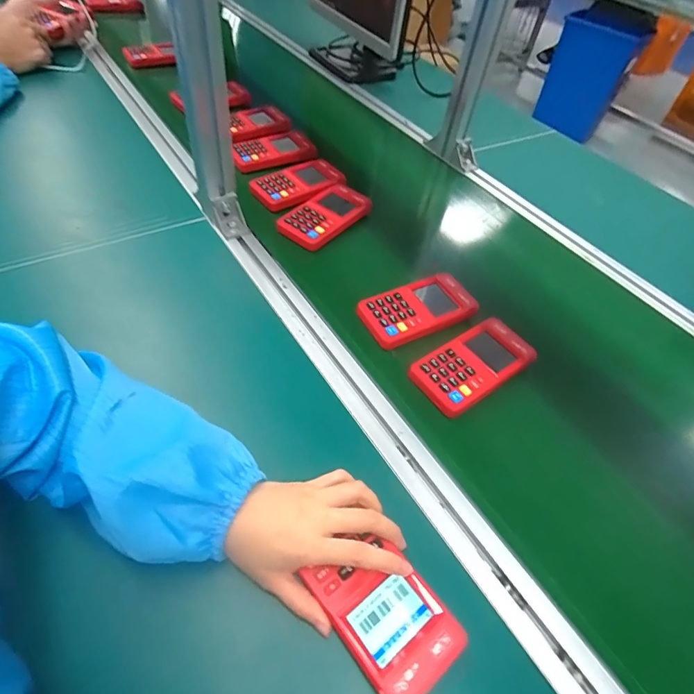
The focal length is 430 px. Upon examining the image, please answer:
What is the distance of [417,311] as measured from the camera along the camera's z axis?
505mm

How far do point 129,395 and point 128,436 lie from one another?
0.049 meters

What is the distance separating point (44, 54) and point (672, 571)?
1293 millimetres

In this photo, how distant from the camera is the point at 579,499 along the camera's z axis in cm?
61.1

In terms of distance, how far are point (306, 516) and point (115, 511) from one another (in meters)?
0.128

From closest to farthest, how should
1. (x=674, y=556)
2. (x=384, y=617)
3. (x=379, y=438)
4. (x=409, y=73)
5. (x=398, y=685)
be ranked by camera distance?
(x=398, y=685), (x=384, y=617), (x=379, y=438), (x=674, y=556), (x=409, y=73)

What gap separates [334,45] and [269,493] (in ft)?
3.579

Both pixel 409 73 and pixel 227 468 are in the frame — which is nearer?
pixel 227 468

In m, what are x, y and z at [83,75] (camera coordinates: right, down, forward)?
(-0.509, -0.525, 0.828)

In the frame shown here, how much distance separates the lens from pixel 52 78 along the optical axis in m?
0.810

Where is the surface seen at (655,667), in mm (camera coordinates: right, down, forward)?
(352, 366, 489)

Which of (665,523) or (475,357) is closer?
(475,357)

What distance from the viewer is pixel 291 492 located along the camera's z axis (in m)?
0.334

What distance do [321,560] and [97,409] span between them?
0.195m

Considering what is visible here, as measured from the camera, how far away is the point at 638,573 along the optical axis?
0.544 metres

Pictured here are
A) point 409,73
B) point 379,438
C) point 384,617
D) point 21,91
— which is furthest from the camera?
point 409,73

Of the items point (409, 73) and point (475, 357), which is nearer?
point (475, 357)

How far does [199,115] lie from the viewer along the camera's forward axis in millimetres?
526

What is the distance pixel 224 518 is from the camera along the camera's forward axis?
309 mm

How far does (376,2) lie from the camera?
84.1 centimetres

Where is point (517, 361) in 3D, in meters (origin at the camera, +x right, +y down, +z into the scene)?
(0.185, 0.016, 0.466)

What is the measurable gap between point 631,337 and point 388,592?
1.598 ft

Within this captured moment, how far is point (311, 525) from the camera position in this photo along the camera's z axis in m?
0.310
